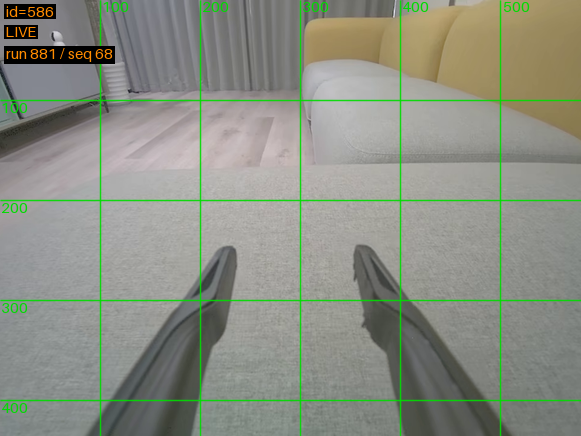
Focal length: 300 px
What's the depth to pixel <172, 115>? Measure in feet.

Roughly 8.0 ft.

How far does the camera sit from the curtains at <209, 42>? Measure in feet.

About 10.7 ft from the camera.

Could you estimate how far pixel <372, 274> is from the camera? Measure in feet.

I'd say 0.3 ft.

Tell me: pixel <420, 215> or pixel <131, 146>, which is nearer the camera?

The nearer one is pixel <420, 215>.

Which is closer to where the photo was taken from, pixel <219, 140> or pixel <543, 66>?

Pixel <543, 66> is closest.

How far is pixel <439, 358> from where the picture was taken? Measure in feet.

Close to 0.2 ft.

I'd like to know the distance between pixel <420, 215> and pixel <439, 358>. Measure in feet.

Close to 0.8 ft.

